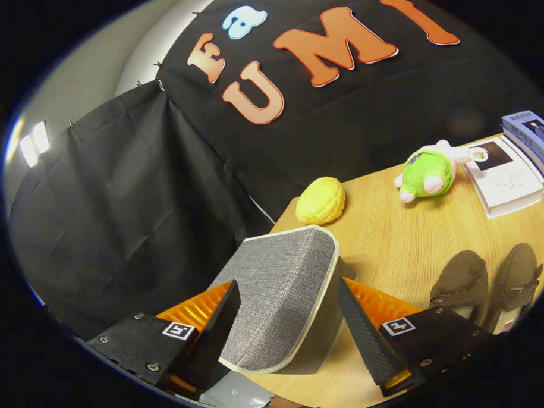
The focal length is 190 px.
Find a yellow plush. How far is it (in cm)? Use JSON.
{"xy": [320, 204], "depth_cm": 54.6}
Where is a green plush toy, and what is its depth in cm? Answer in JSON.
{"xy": [428, 172], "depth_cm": 32.2}
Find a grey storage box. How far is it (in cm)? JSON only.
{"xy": [286, 266], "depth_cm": 24.0}
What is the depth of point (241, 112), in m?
0.84
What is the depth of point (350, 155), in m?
0.74
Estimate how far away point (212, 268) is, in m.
0.90
